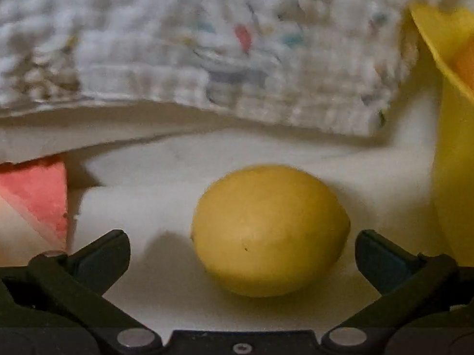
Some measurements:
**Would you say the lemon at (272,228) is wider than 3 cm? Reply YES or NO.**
YES

